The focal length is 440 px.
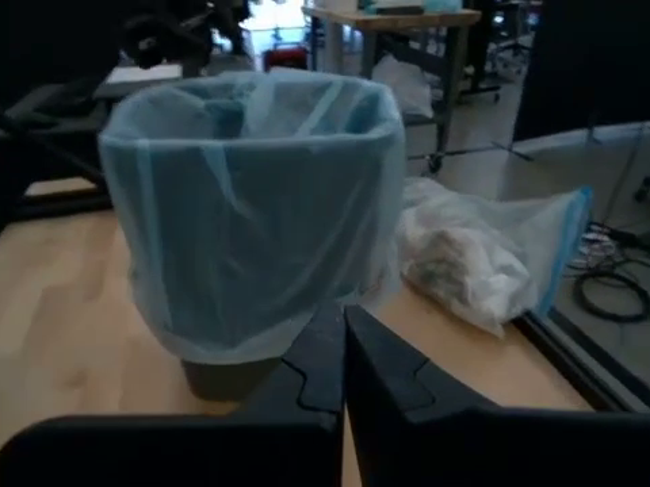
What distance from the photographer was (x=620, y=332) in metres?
1.893

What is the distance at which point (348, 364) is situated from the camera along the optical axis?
8.4cm

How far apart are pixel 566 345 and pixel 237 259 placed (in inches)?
16.01

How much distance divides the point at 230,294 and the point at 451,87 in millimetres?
2894

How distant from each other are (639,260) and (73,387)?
2.692 meters

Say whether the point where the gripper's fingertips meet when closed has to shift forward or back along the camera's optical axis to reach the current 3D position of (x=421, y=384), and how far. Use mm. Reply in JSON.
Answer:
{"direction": "back", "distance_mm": 45}

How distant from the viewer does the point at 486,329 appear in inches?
21.47

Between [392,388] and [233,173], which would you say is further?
[233,173]

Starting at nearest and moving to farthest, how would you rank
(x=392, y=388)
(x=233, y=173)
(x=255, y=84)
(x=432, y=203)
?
1. (x=392, y=388)
2. (x=233, y=173)
3. (x=255, y=84)
4. (x=432, y=203)

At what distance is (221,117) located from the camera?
0.406 m

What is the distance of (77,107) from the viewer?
3.857ft

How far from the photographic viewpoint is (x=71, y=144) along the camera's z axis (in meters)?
1.091

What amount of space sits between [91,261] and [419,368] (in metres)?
0.707

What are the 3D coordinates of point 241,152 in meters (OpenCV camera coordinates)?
(-0.056, -0.061, 0.290)

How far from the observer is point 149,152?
28.4 centimetres

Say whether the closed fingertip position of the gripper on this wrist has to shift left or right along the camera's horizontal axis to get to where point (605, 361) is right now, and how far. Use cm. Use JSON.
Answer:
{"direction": "right", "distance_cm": 30.6}

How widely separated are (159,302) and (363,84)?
0.867 feet

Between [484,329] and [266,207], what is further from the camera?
[484,329]

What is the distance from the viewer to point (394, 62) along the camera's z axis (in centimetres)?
291.4

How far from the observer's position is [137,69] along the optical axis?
125.1 cm

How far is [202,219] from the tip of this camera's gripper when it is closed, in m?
0.226

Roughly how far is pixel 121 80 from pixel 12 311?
83.6 cm

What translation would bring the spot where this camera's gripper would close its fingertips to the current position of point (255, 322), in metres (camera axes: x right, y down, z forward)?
(-0.064, 0.049, 0.263)

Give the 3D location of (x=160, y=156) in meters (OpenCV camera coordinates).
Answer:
(-0.110, -0.058, 0.284)

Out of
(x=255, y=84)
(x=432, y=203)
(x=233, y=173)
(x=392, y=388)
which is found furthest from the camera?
(x=432, y=203)

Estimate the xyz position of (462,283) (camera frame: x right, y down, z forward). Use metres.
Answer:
(0.170, 0.050, 0.556)

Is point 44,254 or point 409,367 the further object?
point 44,254
